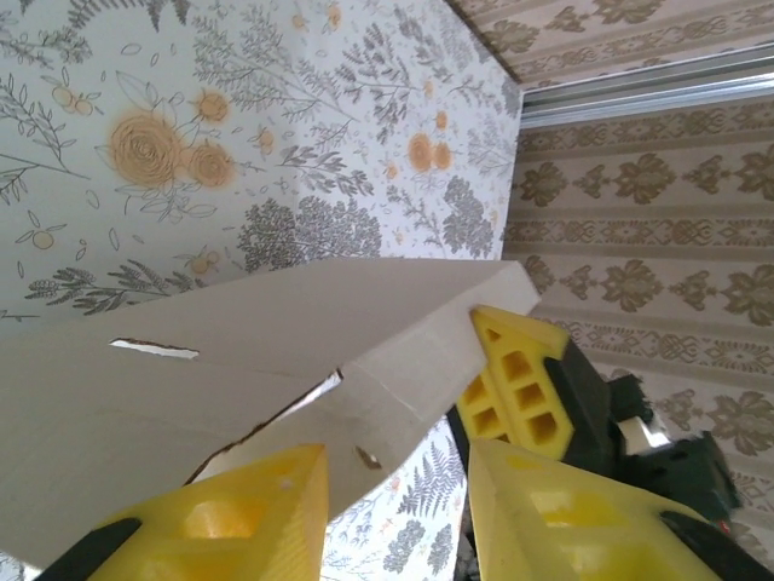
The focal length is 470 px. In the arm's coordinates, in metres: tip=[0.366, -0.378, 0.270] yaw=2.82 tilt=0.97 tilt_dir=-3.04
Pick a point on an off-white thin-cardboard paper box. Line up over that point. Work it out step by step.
Off-white thin-cardboard paper box: pixel (109, 424)
Where the gripper would land: (276, 421)
Offset right in the picture ≈ -0.023 m
Offset up in the picture ≈ -0.003 m
Picture right, in the arm's axes = (cos(yaw), sin(yaw)) = (cos(2.82), sin(2.82)) = (-0.949, 0.316)
Picture up, in the arm's axes = (-sin(yaw), cos(yaw)) = (-0.316, -0.949)
Move = offset right * picture right + offset up * picture up = -0.023 * (-0.949, 0.316) + (-0.003) * (-0.316, -0.949) = (0.023, -0.004) m
New position = tip + move = (0.366, -0.378) + (0.023, -0.004) = (0.389, -0.382) m
Length of the move = sqrt(0.023^2 + (-0.004)^2) = 0.023 m
Lined up to begin with (within 0.02 m)? 0.023 >= 0.02, so no
